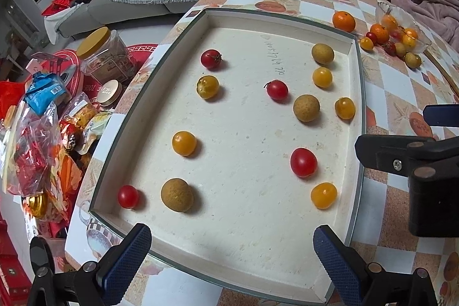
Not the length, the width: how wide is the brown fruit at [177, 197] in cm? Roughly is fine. 3
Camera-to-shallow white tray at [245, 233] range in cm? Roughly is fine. 15
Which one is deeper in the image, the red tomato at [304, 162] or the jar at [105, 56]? jar
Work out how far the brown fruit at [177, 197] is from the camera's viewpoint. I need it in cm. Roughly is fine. 15
